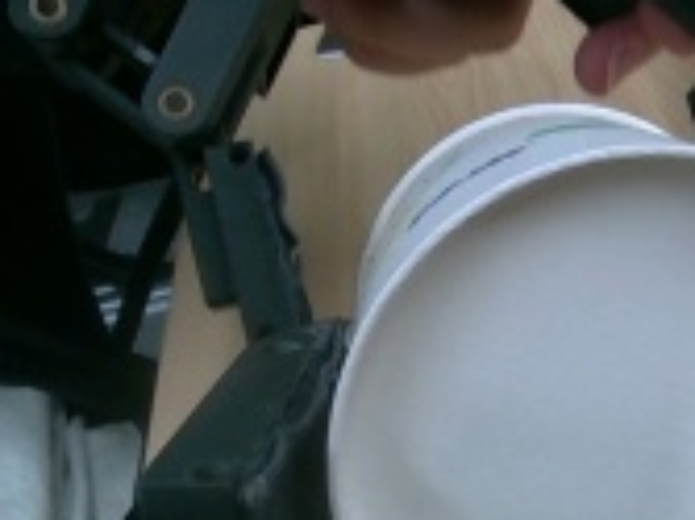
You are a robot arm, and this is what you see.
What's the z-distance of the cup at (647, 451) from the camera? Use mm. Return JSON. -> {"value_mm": 77}
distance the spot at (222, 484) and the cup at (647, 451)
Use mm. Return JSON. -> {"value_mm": 37}
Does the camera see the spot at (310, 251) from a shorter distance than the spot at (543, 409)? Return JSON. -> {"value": false}
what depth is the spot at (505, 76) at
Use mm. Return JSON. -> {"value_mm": 414}
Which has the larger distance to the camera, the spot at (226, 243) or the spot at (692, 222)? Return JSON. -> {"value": "spot at (226, 243)"}
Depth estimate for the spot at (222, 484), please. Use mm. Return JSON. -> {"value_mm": 72}
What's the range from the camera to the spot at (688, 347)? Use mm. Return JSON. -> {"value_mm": 76}
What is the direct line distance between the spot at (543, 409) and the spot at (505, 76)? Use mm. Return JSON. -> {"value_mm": 353}
